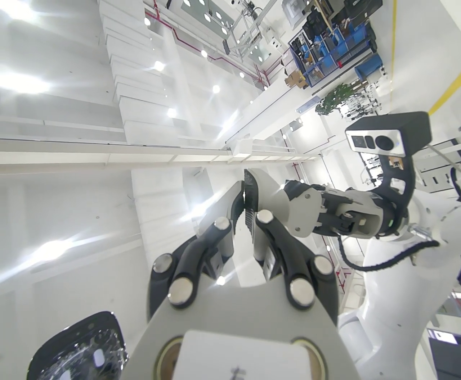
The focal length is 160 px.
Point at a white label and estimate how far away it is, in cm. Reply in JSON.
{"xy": [207, 355], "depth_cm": 4.5}
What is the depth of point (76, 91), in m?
3.597
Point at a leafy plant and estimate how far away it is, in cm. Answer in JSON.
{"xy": [338, 95], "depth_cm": 489.6}
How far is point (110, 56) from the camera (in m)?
3.773
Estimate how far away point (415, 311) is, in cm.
26.0
